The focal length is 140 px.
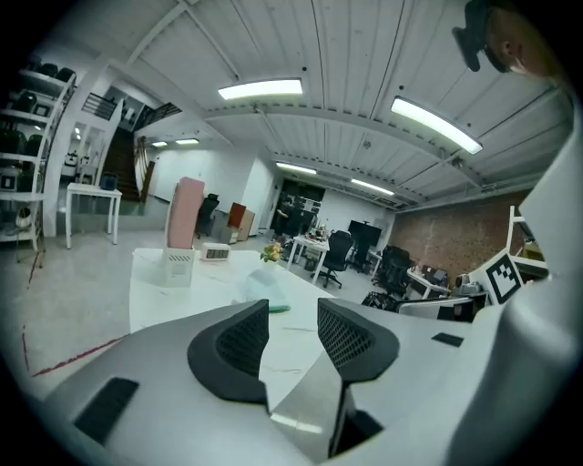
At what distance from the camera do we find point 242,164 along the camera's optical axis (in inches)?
131.67

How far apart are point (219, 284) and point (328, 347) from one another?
0.473 m

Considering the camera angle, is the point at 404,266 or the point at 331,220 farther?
the point at 331,220

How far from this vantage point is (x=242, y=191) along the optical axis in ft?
10.967

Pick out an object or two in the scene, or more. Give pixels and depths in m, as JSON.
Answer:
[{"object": "pouch", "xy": [251, 286], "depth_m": 0.441}]

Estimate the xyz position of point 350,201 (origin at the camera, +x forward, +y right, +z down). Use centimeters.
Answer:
(449.1, 201.0, -106.7)

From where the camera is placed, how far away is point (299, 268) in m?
3.043

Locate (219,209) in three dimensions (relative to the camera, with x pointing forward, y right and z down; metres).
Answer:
(3.182, -1.829, -0.565)

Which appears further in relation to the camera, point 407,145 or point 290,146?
point 290,146

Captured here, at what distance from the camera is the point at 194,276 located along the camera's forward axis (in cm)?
42.1

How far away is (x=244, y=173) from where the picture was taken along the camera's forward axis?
3.339 meters

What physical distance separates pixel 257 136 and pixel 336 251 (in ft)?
11.251

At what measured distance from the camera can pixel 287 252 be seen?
10.889ft

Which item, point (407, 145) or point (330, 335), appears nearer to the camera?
point (330, 335)

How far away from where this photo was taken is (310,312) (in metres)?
0.441

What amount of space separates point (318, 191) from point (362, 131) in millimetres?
2712

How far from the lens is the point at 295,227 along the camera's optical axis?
420.1 cm

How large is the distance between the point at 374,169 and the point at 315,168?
5.270ft
